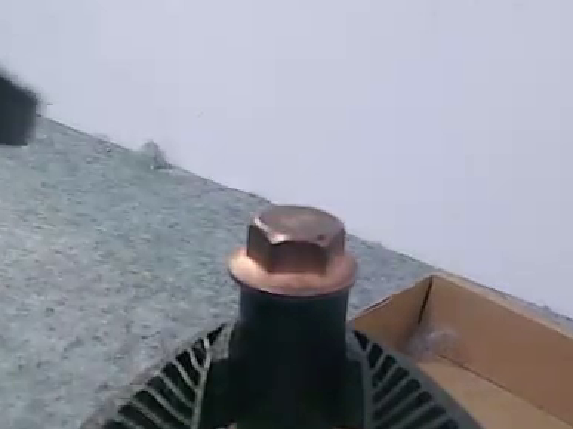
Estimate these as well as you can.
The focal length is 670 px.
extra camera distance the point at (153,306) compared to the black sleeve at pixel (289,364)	267 mm
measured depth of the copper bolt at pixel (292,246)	108 mm
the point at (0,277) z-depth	378 mm
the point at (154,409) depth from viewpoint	99 mm
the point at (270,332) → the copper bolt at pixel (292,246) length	15 mm
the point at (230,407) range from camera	119 mm
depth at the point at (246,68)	570 mm
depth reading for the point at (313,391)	116 mm
